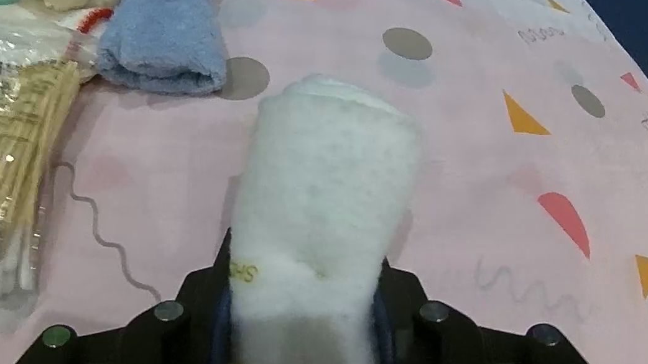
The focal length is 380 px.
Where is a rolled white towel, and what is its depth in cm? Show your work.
Position in the image: (328, 179)
Opposite edges: (231, 227), (388, 252)
Size in the image = √((388 − 231)² + (252 − 227)²) = 159 px
True size ≈ 4.0 cm
Depth = focal length × true size ÷ size in the image = 380 × 4.0 ÷ 159 = 9.6 cm
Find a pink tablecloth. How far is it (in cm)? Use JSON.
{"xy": [493, 54], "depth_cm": 22.6}
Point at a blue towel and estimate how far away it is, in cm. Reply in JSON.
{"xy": [163, 17], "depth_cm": 15.8}
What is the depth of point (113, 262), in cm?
12.2
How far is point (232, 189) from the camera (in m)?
0.15
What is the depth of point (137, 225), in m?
0.13
